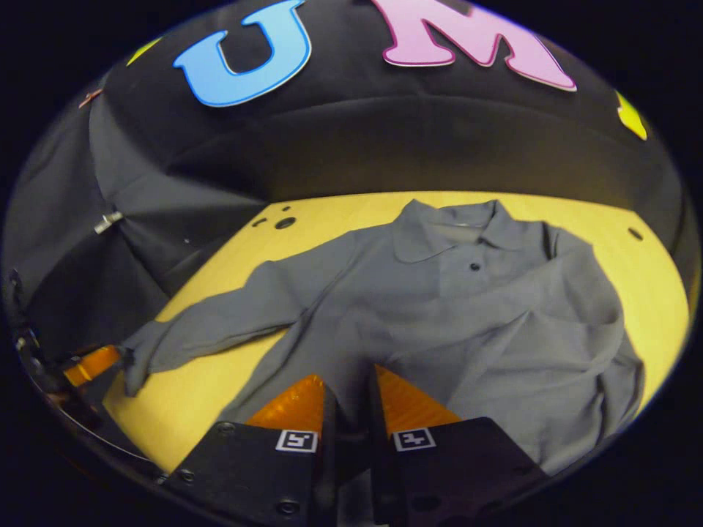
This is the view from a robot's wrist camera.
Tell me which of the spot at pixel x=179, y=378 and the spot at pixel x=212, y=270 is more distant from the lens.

The spot at pixel x=212, y=270, I'd say.

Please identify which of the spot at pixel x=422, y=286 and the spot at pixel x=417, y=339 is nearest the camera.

The nearer one is the spot at pixel x=417, y=339.

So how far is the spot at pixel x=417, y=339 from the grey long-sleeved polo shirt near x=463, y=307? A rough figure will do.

I get 3 inches.

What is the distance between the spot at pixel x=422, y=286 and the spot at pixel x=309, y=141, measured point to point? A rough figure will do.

That's roughly 16 inches.

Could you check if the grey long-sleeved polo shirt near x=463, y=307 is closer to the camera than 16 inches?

yes

